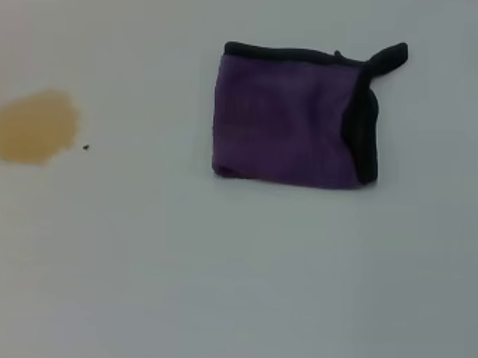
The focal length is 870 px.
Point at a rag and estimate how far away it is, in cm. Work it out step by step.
Position in the image: (289, 121)
Edge pixels: (214, 115), (377, 116)
Span in the image = sqrt((377 - 214)^2 + (116 - 115)^2) = 163 px
True span: about 11.4 cm
Distance from the camera = focal length * true span / span in the image = 870 * 11.4 / 163 = 60.8 cm
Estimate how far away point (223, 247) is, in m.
0.56
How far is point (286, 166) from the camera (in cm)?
58.4
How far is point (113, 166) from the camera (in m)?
0.59
